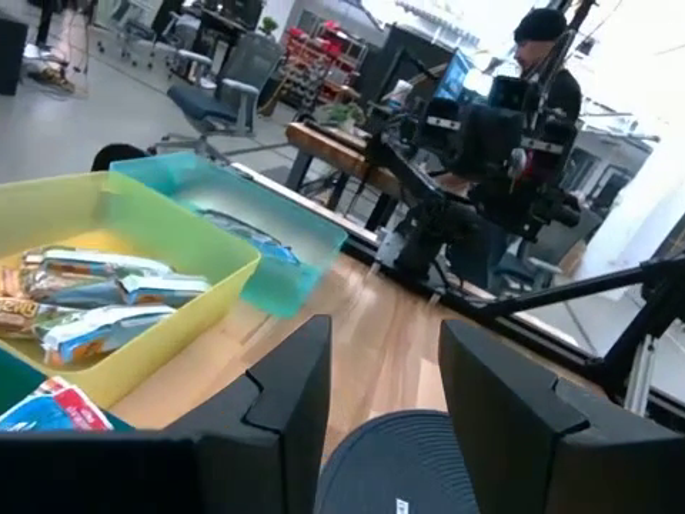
- Is the half-hidden Chewy bar at pixel (9, 316) positioned less than 0.2 metres from the arm's fingertips?
= No.
